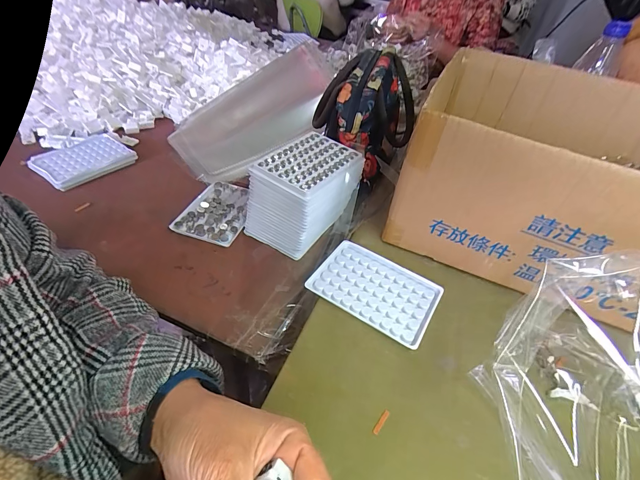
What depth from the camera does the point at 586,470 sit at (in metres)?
0.27

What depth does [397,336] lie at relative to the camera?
0.33 m

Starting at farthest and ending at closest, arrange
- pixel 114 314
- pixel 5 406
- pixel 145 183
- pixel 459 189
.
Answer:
pixel 145 183, pixel 459 189, pixel 114 314, pixel 5 406

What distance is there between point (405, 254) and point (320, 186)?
0.455 feet

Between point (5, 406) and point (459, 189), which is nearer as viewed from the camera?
point (5, 406)

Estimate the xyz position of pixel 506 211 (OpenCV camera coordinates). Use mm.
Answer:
(185, -28, 331)

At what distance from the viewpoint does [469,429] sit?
27.7 cm

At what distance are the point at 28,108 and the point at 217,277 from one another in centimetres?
54.7

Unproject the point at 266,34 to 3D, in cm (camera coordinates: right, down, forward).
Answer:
(-19.2, -73.8, 120.9)

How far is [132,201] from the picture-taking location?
50.2cm

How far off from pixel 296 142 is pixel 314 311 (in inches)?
8.99

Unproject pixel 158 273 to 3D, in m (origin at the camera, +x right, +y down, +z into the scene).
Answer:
(-0.202, 0.043, 0.418)

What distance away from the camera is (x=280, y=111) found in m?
0.68

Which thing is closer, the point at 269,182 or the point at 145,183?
the point at 269,182

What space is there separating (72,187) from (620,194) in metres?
0.67

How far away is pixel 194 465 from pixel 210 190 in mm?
414

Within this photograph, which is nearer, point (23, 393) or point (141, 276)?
point (23, 393)

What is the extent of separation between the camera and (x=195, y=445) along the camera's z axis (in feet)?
0.63

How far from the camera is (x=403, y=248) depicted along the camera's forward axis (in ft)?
1.38

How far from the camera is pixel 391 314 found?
34.8 centimetres

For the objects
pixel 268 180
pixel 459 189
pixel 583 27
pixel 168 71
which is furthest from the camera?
pixel 583 27

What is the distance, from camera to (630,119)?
1.546 ft

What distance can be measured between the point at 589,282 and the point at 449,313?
140 millimetres
